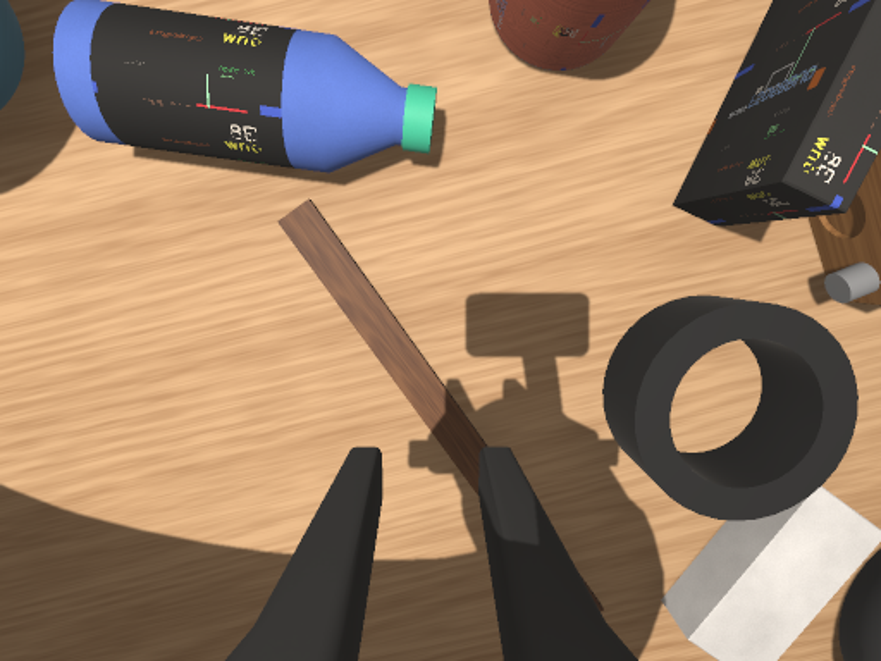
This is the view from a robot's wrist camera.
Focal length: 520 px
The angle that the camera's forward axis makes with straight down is 8 deg.
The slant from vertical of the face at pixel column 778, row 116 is 0 deg.
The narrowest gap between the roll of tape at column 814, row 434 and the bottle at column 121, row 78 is 6 in.
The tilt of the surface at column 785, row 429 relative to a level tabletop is 90 deg.
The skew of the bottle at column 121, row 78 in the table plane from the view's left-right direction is 7 deg.
